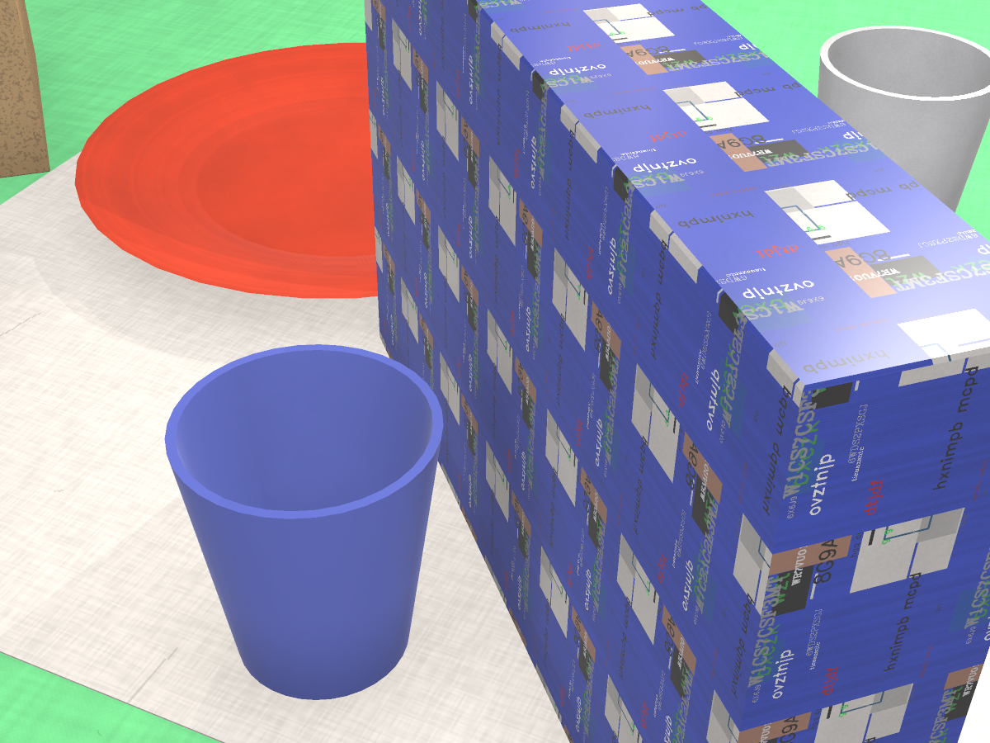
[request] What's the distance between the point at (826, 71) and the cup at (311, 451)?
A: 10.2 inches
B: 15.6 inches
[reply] A
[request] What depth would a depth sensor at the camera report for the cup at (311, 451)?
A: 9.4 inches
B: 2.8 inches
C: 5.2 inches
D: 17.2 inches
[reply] D
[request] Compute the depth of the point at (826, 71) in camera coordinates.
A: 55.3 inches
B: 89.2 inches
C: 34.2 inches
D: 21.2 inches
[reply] D
